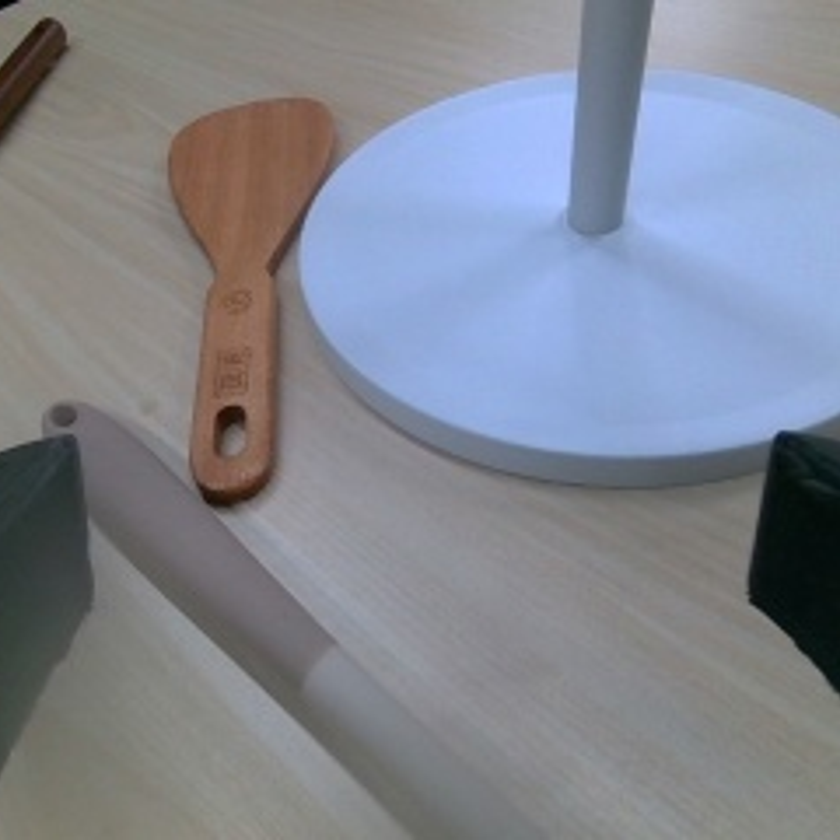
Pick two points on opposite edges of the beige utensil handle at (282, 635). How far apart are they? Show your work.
True span ≈ 1.9 cm
Opposite edges: (250, 669), (306, 612)
Span in pixels = sqrt((306 - 250)^2 + (669 - 612)^2) = 80 px
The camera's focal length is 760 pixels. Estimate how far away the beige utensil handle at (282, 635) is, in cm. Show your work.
Distance = focal length * true span / span in pixels = 760 * 1.9 / 80 = 18.1 cm
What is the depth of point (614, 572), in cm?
18.4
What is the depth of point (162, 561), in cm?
20.6
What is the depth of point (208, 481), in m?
0.21
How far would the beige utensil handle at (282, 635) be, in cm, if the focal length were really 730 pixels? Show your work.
Distance = focal length * true span / span in pixels = 730 * 1.9 / 80 = 17.3 cm
